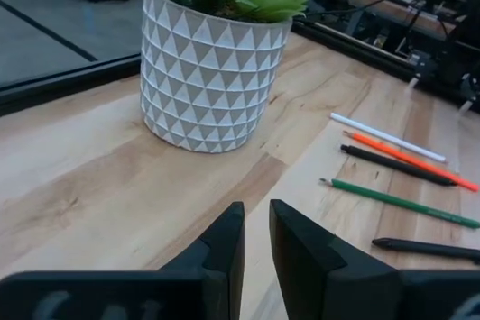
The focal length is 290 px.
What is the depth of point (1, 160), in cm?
22.7
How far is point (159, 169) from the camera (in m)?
0.259
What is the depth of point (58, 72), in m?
0.313
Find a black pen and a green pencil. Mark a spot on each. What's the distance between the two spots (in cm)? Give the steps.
Black pen: pixel (353, 150), depth ≈ 35.1 cm
Green pencil: pixel (336, 183), depth ≈ 29.8 cm
Offset across the image ≈ 5.3 cm
Depth offset = 35.1 - 29.8 = 5.3 cm
Straight-line distance = √(offset across the image² + depth offset²) = √(5.3² + 5.3²) = 7.5 cm
